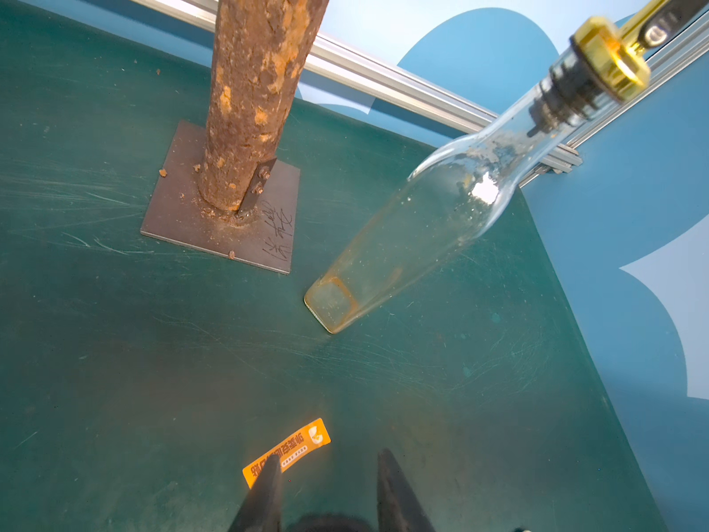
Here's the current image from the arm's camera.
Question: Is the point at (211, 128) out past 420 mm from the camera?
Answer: No

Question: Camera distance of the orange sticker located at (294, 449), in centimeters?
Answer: 24 cm

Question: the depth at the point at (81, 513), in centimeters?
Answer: 16 cm

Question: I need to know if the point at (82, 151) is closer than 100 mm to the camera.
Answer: No

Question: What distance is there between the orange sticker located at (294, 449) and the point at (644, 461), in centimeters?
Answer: 60 cm

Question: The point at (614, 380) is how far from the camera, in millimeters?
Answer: 553 mm

